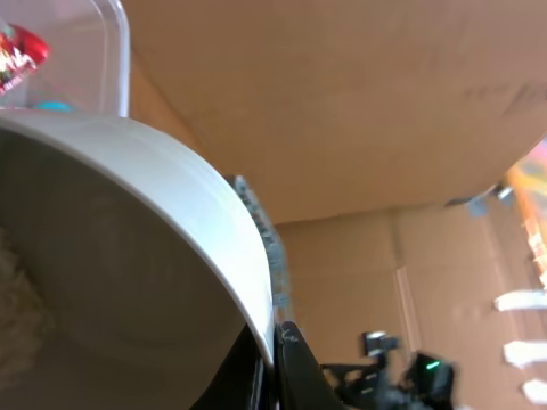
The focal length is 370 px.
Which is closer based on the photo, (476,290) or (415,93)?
(415,93)

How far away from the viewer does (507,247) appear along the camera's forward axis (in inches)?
44.31

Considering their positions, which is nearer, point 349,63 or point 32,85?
point 32,85

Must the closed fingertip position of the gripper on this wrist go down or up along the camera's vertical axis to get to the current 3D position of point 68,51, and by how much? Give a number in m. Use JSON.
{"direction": "up", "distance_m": 0.147}

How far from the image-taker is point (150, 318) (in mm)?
127

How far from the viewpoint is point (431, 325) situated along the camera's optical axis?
1101 mm

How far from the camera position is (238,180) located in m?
0.62

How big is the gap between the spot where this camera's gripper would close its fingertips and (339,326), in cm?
113.0

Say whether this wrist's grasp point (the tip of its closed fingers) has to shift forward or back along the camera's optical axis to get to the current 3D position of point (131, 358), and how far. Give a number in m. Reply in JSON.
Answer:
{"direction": "forward", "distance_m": 0.033}

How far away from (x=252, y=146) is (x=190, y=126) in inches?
5.63

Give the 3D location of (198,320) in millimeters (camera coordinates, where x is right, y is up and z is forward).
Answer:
(-25, -38, 122)

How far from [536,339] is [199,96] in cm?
111.5

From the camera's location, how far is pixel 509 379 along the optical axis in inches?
40.19

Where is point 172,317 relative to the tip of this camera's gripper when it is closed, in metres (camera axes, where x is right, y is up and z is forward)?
(-0.033, -0.004, 0.030)

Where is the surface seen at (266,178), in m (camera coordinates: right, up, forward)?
(-0.019, 0.067, 0.924)

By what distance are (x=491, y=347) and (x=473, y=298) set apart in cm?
14.0

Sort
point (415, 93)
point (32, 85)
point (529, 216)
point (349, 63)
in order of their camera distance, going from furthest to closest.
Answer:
point (529, 216) > point (415, 93) > point (349, 63) > point (32, 85)

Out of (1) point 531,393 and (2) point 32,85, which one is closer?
(2) point 32,85

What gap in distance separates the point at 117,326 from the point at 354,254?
113.3 cm

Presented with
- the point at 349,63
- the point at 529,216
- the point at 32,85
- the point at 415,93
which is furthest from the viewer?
the point at 529,216

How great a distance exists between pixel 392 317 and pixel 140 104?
0.96m

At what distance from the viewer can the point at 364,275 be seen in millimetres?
1184

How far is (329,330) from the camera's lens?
1154 mm

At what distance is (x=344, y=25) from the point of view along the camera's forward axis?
0.51 metres

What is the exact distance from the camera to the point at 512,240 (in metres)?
1.13

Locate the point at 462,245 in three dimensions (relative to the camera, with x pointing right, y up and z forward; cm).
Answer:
(58.8, -12.6, 115.3)

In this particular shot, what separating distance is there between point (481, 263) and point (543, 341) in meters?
0.26
